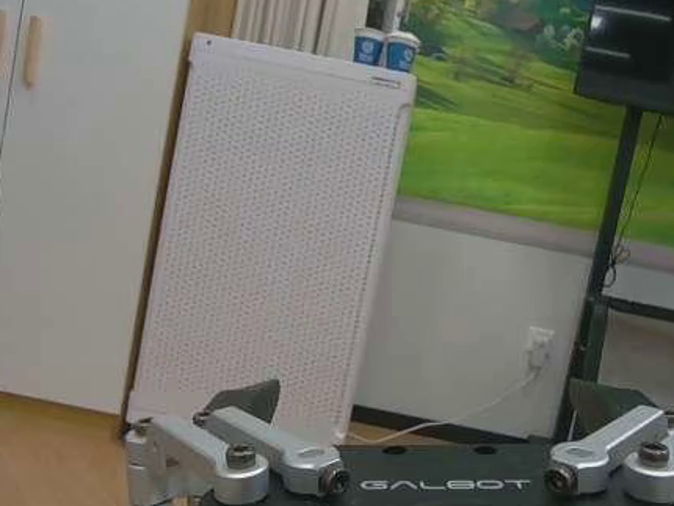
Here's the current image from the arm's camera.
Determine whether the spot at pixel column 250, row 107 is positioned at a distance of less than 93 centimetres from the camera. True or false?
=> false
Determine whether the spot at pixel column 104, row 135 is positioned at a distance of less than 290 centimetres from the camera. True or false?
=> true
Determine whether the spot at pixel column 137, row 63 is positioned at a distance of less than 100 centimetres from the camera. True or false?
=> false
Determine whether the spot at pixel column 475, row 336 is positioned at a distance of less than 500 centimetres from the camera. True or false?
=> true
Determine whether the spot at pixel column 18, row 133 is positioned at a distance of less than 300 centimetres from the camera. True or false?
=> true
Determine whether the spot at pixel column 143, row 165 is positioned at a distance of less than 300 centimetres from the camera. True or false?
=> true
